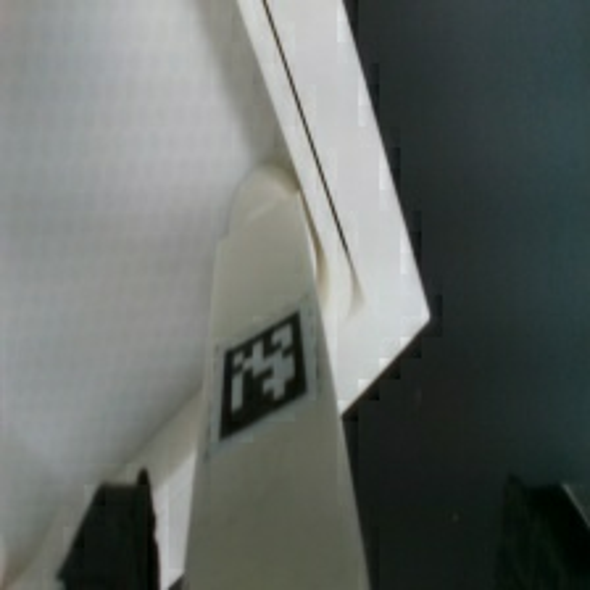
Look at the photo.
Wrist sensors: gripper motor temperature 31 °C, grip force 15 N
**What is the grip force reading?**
The grip force is 15 N.

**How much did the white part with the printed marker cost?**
Can't tell from the photo.

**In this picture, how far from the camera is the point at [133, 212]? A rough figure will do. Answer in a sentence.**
From where the picture was taken, the point at [133, 212] is about 16 cm away.

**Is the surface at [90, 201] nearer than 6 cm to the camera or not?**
no

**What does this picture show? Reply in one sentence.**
A close-up of white parts, one bearing a square black-and-white marker, against a dark surface, with dark gripper fingers at the bottom edge.

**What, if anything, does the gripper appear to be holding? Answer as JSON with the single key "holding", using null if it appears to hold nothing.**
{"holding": null}

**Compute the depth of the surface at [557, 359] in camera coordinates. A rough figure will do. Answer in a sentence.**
The range from the camera to the surface at [557, 359] is 22 cm.

